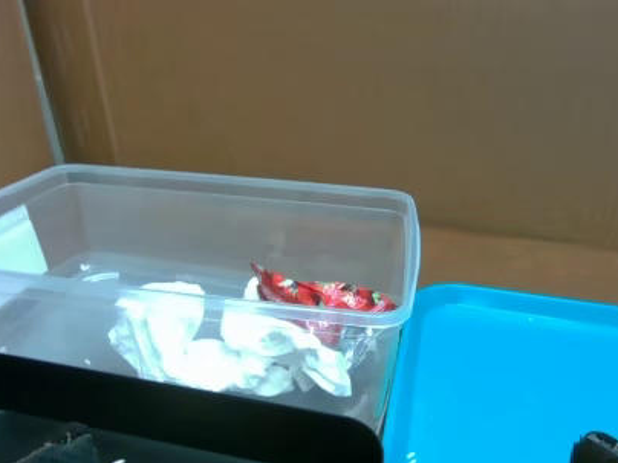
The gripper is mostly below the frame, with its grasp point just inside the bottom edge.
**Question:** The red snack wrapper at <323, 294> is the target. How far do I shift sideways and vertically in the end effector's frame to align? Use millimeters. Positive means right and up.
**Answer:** -9, -90

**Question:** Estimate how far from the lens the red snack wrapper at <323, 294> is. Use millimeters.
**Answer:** 344

